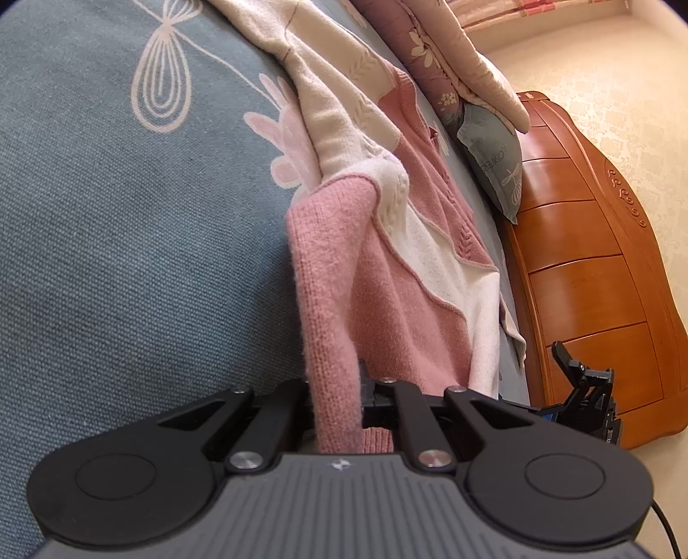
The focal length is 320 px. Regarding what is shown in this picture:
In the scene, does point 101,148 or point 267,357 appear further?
point 267,357

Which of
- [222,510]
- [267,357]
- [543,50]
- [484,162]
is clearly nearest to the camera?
[222,510]

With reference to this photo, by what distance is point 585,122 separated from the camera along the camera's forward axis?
113.5 cm

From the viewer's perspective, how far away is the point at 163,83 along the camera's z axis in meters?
0.107

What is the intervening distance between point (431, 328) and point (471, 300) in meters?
0.135

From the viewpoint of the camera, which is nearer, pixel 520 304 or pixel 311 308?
pixel 311 308

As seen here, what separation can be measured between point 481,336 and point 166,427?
0.325 m

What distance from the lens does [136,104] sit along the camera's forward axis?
9.5 cm

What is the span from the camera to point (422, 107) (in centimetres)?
64.4

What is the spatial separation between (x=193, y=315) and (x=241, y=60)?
0.163 m

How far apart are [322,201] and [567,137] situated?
1.589 m

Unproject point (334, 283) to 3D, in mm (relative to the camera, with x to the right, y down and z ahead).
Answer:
(-2, -2, 114)

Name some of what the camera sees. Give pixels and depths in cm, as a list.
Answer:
- grey pillow [495, 159]: 85.0 cm
- blue patterned bedspread [108, 258]: 8.2 cm
- orange wooden headboard [602, 267]: 80.1 cm

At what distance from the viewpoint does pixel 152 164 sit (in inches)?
3.94

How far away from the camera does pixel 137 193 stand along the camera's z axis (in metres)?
0.094

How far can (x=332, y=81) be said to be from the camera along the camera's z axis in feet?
0.783

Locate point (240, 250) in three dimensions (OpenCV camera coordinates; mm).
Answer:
(-42, -16, 128)

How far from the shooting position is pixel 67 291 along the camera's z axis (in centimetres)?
6.8
